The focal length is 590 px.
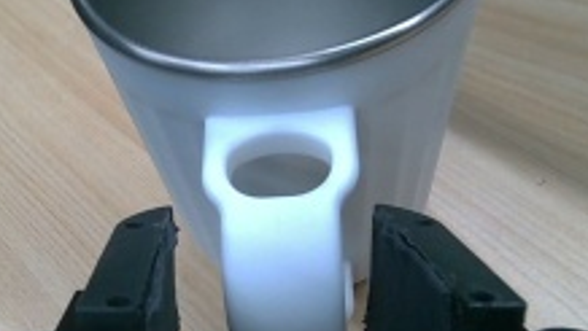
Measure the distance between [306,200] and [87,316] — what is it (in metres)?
0.042

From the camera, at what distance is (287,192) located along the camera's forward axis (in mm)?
122

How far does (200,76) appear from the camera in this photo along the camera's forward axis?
0.100 m

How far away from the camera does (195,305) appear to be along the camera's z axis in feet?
0.597

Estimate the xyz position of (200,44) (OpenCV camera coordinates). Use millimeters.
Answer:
(-25, -32, 155)

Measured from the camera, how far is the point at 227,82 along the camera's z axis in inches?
3.94

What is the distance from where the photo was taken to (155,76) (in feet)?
0.343

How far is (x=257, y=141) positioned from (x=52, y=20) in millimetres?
209

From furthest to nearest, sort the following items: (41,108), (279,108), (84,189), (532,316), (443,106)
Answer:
(41,108) > (84,189) > (532,316) > (443,106) > (279,108)

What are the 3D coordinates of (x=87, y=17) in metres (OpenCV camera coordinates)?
(-0.040, -0.029, 0.111)

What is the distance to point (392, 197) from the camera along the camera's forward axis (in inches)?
4.93

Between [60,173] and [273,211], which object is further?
[60,173]

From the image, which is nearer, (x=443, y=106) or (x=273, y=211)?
(x=273, y=211)

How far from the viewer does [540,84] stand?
0.224 metres

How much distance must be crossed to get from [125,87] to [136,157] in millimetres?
107

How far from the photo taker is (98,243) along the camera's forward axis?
19.7 cm

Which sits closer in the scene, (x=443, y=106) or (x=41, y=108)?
(x=443, y=106)

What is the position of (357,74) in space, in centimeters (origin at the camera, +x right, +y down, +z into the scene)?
(1.0, -1.5, 10.3)

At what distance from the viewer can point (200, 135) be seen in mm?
113

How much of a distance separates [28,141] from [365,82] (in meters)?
0.172

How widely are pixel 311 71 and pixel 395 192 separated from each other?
0.118ft

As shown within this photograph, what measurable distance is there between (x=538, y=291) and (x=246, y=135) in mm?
115

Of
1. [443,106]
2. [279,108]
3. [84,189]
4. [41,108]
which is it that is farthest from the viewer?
[41,108]
